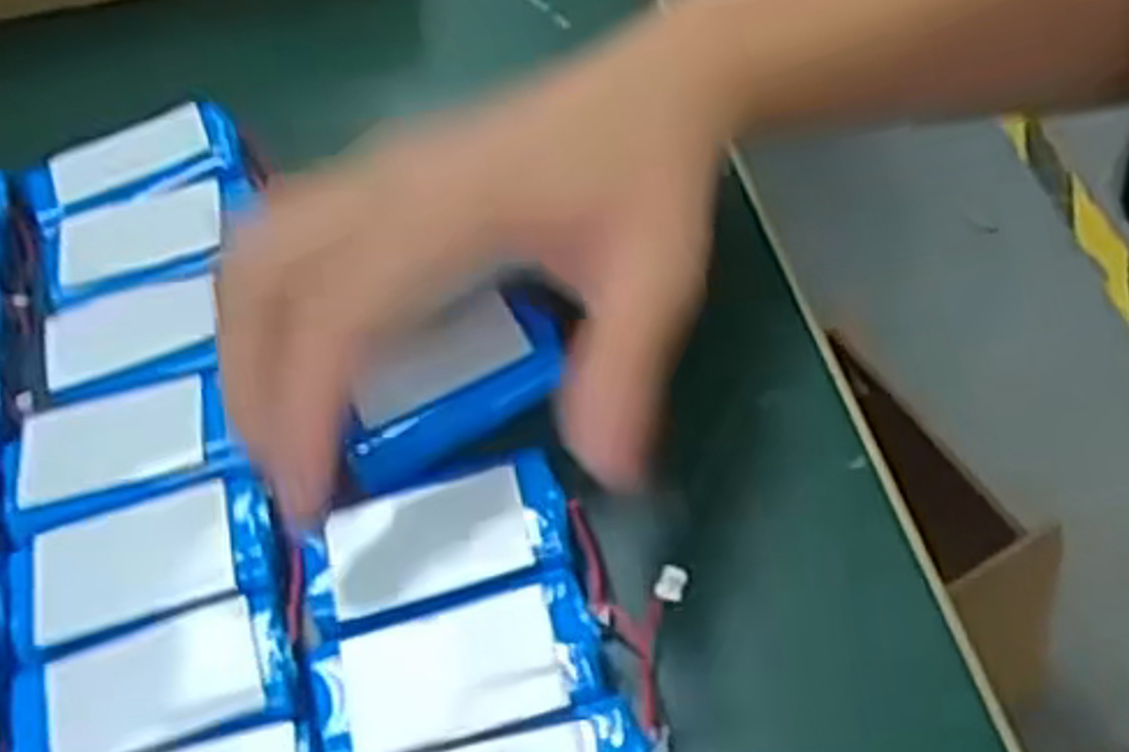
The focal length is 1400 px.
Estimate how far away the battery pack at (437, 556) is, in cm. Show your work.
Endpoints: (306, 583), (565, 502)
Physical size ≈ 6.9 cm
Size in the image = √((565 − 306)² + (583 − 502)²) = 271 px
Distance from the camera = focal length × physical size ÷ size in the image = 1400 × 6.9 ÷ 271 = 35.6 cm
